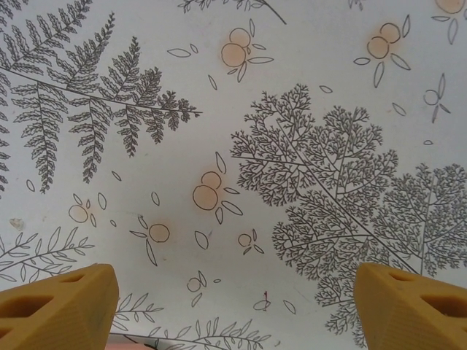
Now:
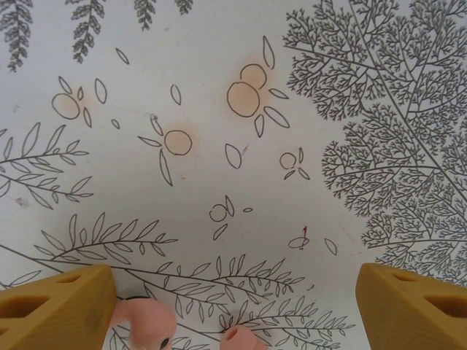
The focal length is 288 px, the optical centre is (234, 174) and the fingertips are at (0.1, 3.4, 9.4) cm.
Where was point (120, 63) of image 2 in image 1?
[115, 181]
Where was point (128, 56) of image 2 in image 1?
[120, 175]
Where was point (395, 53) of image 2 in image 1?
[318, 152]
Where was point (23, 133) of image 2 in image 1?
[49, 235]
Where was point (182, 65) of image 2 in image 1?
[159, 177]
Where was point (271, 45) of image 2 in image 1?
[222, 157]
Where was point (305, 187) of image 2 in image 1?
[261, 259]
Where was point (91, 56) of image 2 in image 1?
[95, 178]
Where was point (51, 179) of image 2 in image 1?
[67, 267]
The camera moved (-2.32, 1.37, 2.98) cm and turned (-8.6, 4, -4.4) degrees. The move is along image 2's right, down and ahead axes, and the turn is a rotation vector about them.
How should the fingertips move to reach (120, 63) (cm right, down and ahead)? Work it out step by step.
In image 1: (115, 181)
Lens distortion: small
Without the rotation = (115, 181) rotated by (8.6, -4, 4.4) degrees = (91, 127)
Disparity in y = 127 - 63 = 64 px
Pixels from centre = 127 - 174 = -47 px
Depth = (focal length · move down - pixels from centre · move ahead) / disparity = (288 · 1.37 - (-47) · 2.98) / 64 = (394.56 - (-140.06)) / 64 = 534.62 / 64 = 8.4 cm
Right of the camera = (x - centre x) · depth / focal length = (120 - 234) · 8.4 / 288 = -3.3 cm
Down from the camera = (y - centre y) · depth / focal length = (63 - 174) · 8.4 / 288 = -3.2 cm
From the fingertips = (right, down, depth) - fingertips = (-3.3, -3.2, 8.4) - (0.1, 3.4, 9.4) = (-3.4, -6.6, -1.0) cm
Would the fingertips close on that exact spot? no
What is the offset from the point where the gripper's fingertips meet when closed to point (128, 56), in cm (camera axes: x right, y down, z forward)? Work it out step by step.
In image 1: (120, 175)
Lens distortion: small
Without the rotation = (120, 175) rotated by (8.6, -4, 4.4) degrees = (96, 121)
Disparity in y = 121 - 56 = 65 px
Pixels from centre = 121 - 174 = -53 px
Depth = (focal length · move down - pixels from centre · move ahead) / disparity = (288 · 1.37 - (-53) · 2.98) / 65 = (394.56 - (-157.94)) / 65 = 552.5 / 65 = 8.5 cm
Right of the camera = (x - centre x) · depth / focal length = (128 - 234) · 8.5 / 288 = -3.1 cm
Down from the camera = (y - centre y) · depth / focal length = (56 - 174) · 8.5 / 288 = -3.5 cm
From the fingertips = (right, down, depth) - fingertips = (-3.1, -3.5, 8.5) - (0.1, 3.4, 9.4) = (-3.2, -6.9, -0.9) cm
Would the fingertips close on that exact spot? no
